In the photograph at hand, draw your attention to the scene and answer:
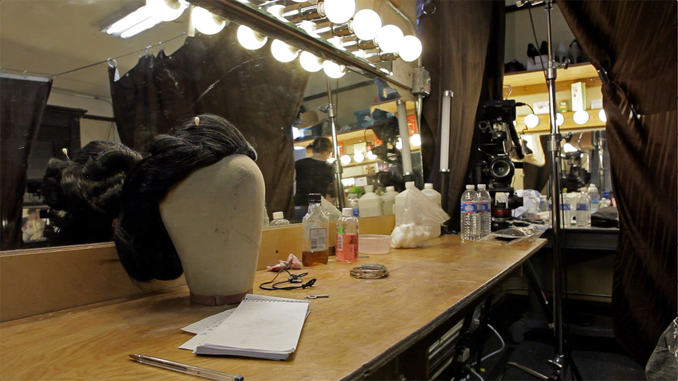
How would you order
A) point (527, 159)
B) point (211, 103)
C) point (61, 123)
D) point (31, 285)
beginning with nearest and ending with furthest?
point (31, 285), point (61, 123), point (211, 103), point (527, 159)

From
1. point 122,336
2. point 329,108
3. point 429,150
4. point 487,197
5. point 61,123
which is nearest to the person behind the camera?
point 122,336

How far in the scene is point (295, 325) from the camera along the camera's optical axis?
1.58 ft

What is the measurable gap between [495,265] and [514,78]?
2478mm

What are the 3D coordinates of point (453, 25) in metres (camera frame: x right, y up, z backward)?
(0.64, 0.92, -2.00)

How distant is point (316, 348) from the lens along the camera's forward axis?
0.42 meters

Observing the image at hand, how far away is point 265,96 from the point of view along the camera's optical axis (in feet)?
3.78

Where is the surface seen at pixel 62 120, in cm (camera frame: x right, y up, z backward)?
(-53, 13, -68)

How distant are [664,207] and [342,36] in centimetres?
153

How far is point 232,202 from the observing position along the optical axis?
0.58 m

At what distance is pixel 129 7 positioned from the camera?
79 cm

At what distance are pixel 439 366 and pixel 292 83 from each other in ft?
4.54

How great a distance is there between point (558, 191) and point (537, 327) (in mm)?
1214

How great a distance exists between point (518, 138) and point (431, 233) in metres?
1.13

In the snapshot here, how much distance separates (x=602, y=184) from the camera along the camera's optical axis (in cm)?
282

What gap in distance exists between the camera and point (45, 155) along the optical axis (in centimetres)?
65

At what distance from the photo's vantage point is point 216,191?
571 millimetres

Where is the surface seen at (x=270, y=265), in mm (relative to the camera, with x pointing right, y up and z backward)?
(-186, -204, -971)

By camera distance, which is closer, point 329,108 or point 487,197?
point 329,108

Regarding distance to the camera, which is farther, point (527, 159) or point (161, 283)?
point (527, 159)

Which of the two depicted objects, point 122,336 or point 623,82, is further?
point 623,82

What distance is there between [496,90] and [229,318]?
2368 mm

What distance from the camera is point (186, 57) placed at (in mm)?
922
